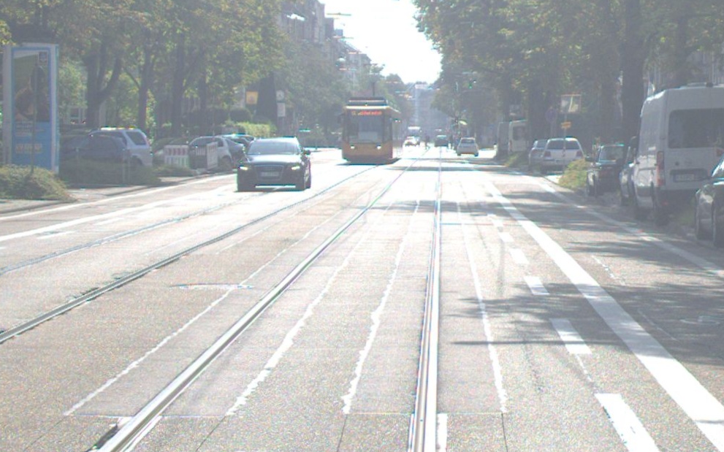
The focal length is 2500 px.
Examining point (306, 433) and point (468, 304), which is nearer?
point (306, 433)

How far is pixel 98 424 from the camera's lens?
12.6 meters

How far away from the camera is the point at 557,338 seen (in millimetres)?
17937

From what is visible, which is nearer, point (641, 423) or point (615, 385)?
point (641, 423)

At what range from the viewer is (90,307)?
823 inches

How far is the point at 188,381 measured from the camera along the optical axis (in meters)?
14.9

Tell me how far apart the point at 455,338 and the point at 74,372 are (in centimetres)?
422

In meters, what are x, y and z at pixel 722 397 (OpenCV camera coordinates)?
(2.07, 0.98, 14.33)

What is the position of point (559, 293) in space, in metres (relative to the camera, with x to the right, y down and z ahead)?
(1.80, 0.61, 22.75)

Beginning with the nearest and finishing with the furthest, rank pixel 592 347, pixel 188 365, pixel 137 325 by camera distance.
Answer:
pixel 188 365 < pixel 592 347 < pixel 137 325

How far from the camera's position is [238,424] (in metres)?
12.6

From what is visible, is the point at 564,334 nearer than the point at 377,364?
No

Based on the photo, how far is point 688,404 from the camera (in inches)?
544

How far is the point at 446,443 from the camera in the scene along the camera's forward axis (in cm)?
1214

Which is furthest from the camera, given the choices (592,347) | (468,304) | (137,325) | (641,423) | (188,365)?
(468,304)

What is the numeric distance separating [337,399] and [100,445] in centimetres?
214

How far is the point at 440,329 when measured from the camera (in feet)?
61.3

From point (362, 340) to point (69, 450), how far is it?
6.17 meters

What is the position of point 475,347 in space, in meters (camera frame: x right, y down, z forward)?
(0.78, 0.83, 17.37)

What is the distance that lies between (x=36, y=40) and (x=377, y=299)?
160 feet

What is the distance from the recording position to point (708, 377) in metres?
15.3

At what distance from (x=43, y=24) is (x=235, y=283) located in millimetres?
46538

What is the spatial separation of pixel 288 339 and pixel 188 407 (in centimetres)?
449
